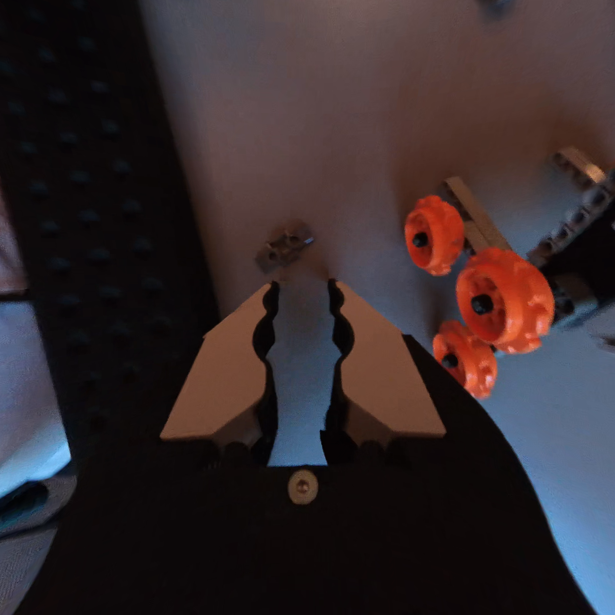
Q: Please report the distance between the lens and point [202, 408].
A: 7 centimetres.
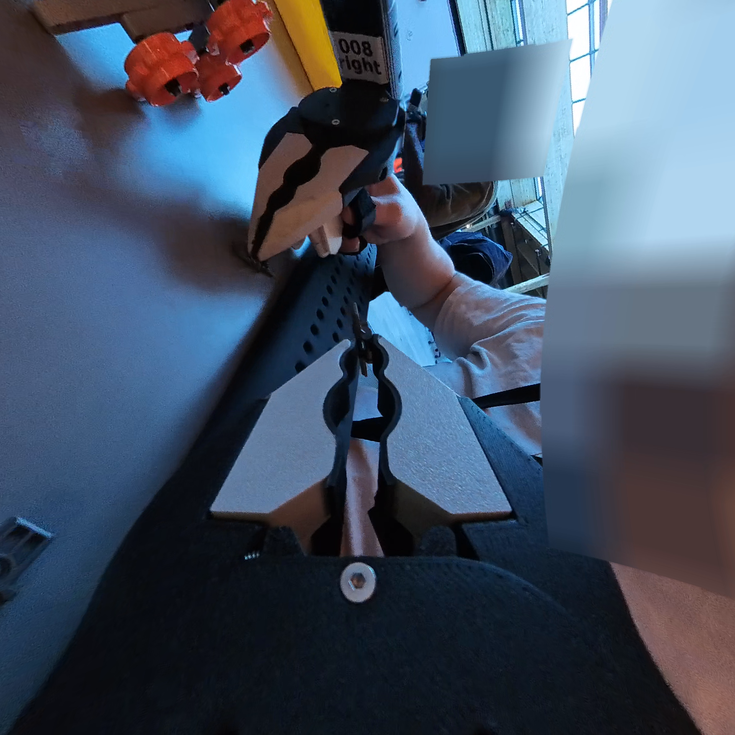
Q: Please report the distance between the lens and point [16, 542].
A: 8 centimetres.
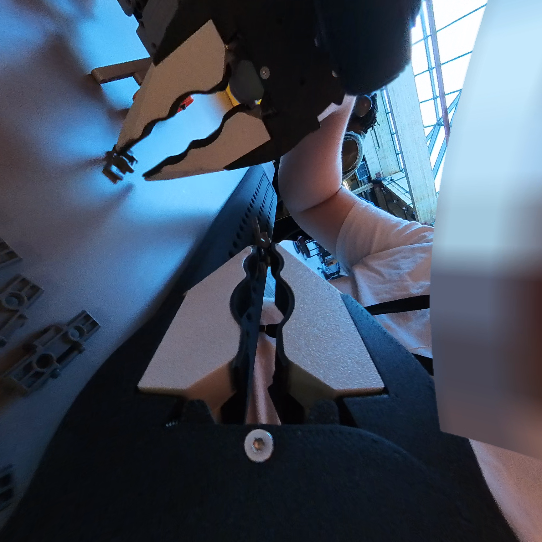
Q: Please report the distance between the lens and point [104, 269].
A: 14 centimetres.
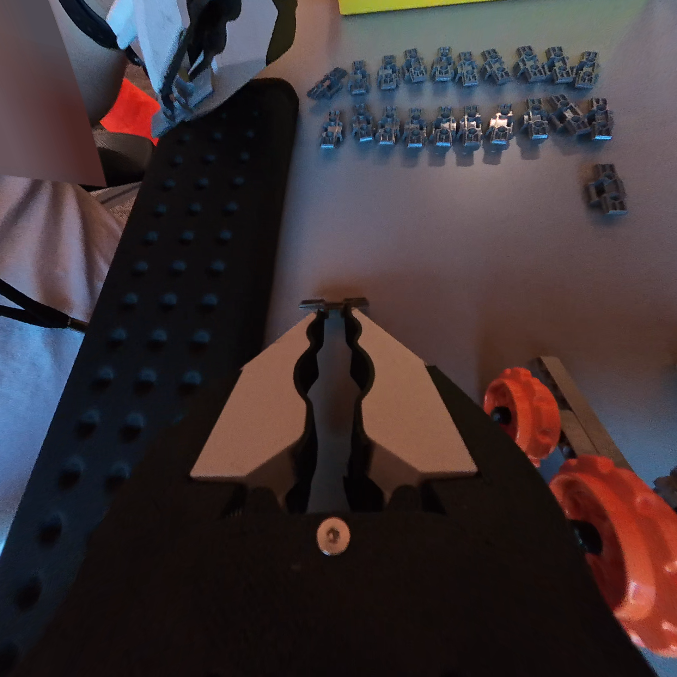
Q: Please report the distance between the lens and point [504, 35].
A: 23 centimetres.
